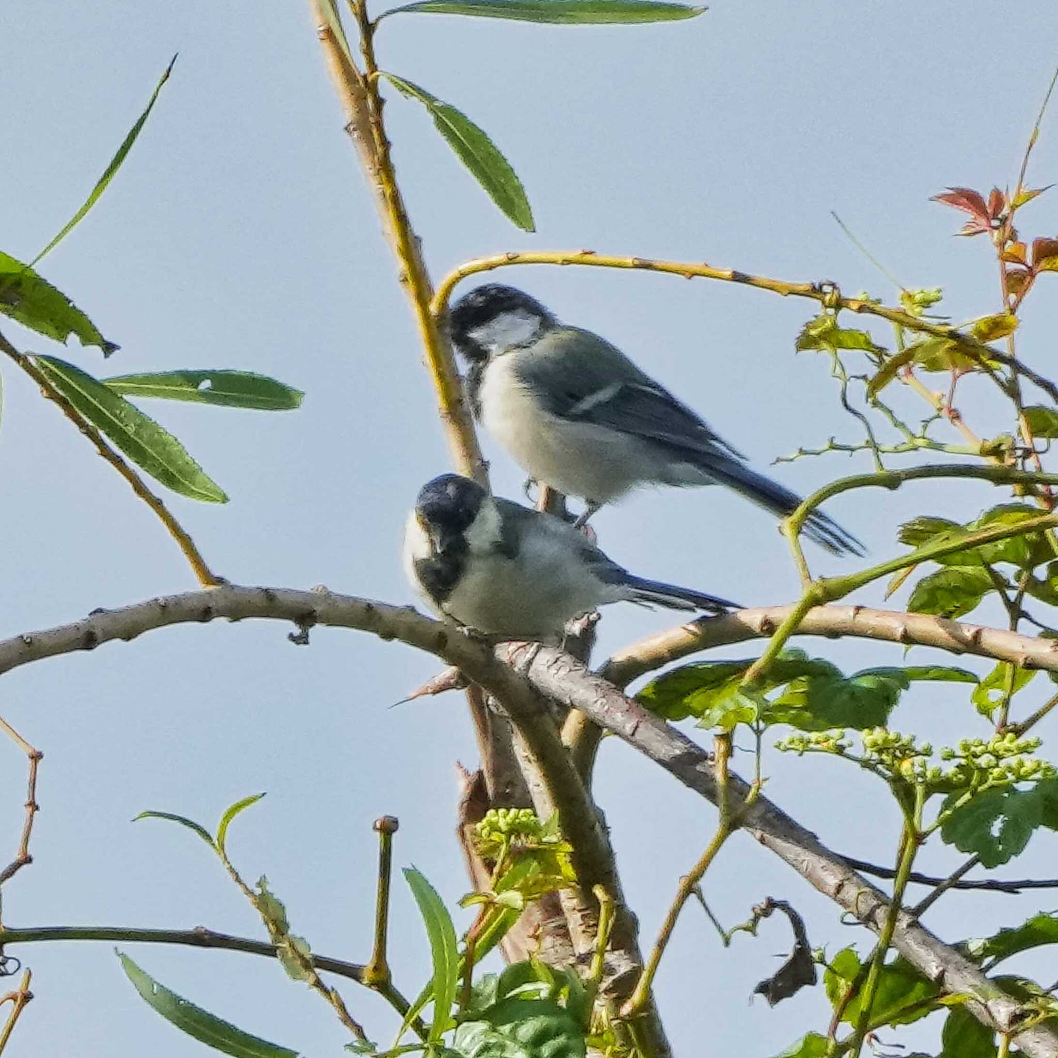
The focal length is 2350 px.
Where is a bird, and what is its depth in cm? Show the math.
Location: (597, 413)
Edges: (448, 327), (860, 553)
Size in the image = sqrt((860 - 448)**2 + (553 - 327)**2) = 470 px
Actual size ~ 13.3 cm
Depth = focal length * actual size / size in the image = 2350 * 13.3 / 470 = 66.5 cm
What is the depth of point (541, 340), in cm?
68.5
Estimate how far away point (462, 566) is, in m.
0.55
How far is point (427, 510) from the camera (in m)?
0.54
